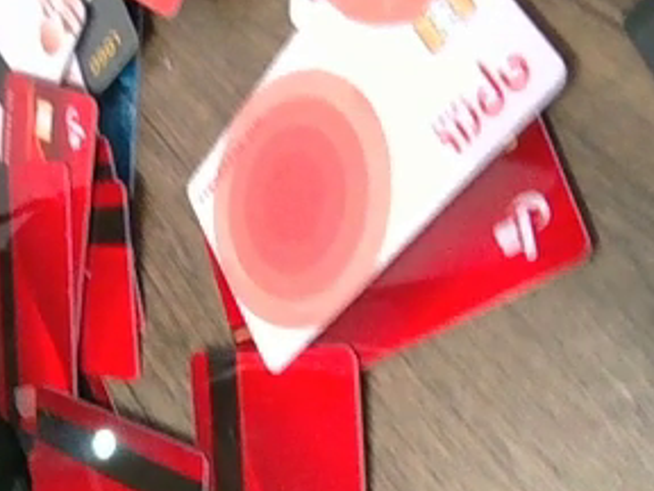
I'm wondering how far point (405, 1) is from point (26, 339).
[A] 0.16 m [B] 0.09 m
[A]
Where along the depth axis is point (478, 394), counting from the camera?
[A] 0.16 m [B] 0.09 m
[A]
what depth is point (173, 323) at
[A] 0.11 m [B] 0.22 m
[B]
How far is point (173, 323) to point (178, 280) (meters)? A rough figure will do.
0.01 m
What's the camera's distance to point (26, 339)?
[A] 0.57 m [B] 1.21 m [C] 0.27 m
[C]
